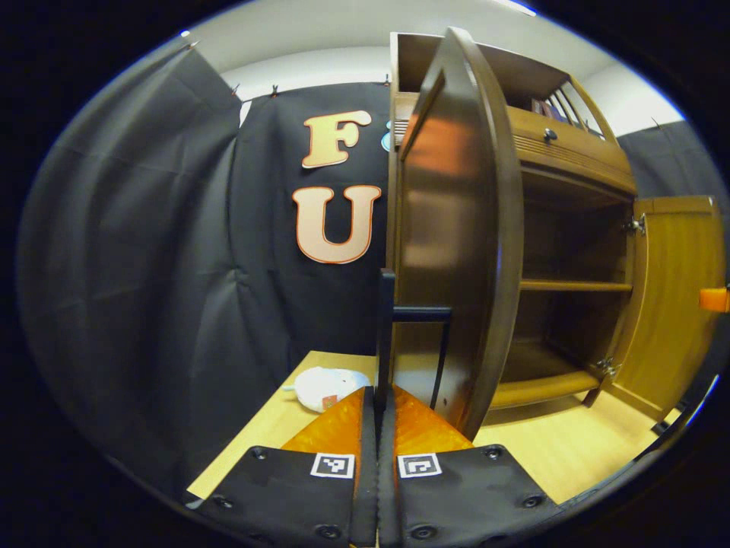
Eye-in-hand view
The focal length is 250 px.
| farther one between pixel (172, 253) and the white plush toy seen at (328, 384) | Pixel (172, 253). |
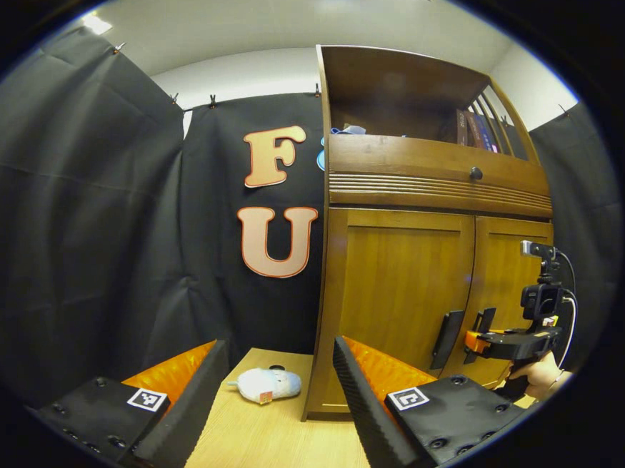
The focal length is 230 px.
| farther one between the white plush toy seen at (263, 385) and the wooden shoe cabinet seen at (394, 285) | The white plush toy. |
